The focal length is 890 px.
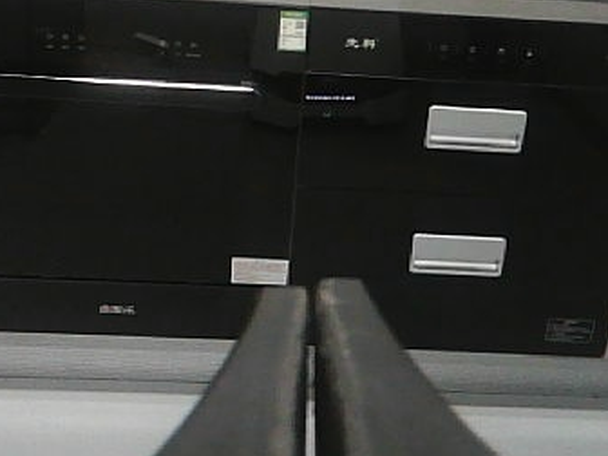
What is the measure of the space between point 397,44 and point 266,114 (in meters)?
0.240

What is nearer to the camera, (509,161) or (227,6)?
(227,6)

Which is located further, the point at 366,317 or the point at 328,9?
the point at 328,9

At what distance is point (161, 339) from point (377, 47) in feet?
2.130

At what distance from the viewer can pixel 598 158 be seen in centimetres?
152.2

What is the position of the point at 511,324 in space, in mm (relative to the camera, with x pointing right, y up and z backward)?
(373, -172, -1665)

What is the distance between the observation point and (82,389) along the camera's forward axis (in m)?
1.672

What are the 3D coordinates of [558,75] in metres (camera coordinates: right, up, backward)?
(0.414, 0.248, -1.454)

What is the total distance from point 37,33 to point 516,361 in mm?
1022

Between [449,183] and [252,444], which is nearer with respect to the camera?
[252,444]

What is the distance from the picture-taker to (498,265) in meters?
1.608

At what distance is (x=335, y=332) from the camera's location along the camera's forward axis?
0.105 m

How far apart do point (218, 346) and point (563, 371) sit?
638 mm

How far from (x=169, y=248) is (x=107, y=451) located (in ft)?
1.107

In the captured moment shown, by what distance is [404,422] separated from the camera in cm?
8.6

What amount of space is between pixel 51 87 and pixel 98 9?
0.470ft

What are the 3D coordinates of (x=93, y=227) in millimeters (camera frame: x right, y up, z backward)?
(-355, 2, -1533)

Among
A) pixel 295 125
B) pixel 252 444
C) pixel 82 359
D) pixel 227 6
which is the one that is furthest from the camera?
pixel 82 359

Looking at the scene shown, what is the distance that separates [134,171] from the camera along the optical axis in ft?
4.891

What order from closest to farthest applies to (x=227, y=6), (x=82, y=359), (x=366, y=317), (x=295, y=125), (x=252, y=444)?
(x=252, y=444), (x=366, y=317), (x=227, y=6), (x=295, y=125), (x=82, y=359)

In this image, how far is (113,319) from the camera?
5.319 ft

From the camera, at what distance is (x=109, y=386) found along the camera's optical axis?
168.3cm

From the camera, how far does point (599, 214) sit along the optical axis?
156.9 centimetres
